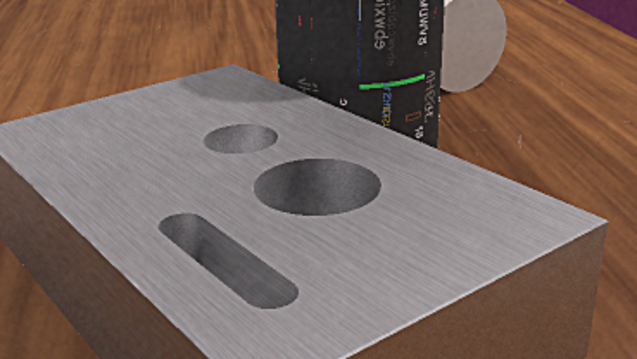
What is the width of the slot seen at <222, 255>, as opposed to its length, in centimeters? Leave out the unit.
1.4
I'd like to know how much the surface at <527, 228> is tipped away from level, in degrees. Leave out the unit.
0
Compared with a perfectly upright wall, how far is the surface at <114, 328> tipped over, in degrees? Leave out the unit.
0
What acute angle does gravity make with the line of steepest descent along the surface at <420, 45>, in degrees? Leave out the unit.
0
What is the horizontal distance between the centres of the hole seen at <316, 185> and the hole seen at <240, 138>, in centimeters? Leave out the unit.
4.8
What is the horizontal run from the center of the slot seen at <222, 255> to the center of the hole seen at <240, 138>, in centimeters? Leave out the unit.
8.1
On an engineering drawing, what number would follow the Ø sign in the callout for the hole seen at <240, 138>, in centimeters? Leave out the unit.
2.7
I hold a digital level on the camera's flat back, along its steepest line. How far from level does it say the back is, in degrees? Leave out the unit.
64
